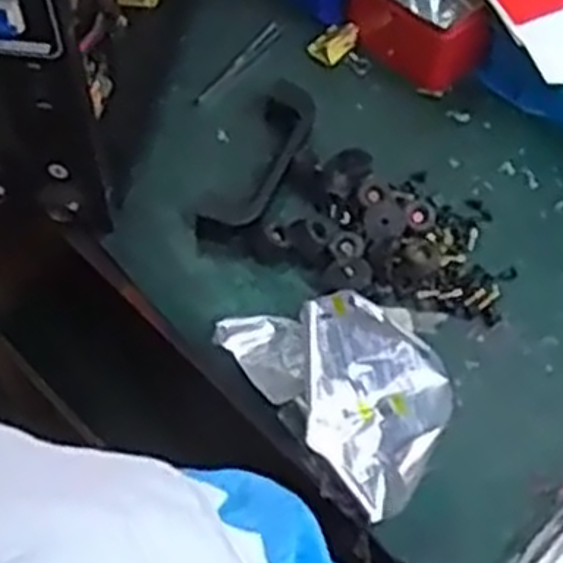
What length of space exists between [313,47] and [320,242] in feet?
0.670

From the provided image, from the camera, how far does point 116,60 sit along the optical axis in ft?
2.945

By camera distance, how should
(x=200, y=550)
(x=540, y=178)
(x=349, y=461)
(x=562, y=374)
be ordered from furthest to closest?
(x=540, y=178) > (x=562, y=374) > (x=349, y=461) > (x=200, y=550)

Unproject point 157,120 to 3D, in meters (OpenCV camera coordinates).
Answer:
(-0.106, -0.137, 0.888)

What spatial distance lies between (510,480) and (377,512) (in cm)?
9.2

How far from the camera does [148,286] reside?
790mm

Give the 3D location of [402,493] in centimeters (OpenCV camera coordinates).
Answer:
(7.3, 12.7, 66.8)

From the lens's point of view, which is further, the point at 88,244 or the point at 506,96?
the point at 506,96

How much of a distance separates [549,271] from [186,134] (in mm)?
312

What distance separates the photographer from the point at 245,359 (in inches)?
28.57

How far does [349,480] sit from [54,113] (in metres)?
0.304

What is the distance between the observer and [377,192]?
2.711ft

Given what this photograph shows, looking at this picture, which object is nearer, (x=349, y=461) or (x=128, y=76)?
(x=349, y=461)

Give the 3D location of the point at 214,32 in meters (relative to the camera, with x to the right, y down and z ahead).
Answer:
(-0.059, -0.222, 0.924)

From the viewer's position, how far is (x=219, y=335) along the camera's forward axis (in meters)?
0.733

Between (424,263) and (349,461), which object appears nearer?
(349,461)

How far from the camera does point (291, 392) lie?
0.720 metres

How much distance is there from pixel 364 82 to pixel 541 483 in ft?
1.229

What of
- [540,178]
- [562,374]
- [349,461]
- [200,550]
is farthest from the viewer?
[540,178]

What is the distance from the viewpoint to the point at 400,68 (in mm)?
914

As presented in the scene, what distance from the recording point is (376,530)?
2.223 ft

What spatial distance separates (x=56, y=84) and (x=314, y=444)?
0.923 ft

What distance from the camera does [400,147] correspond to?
86.0cm
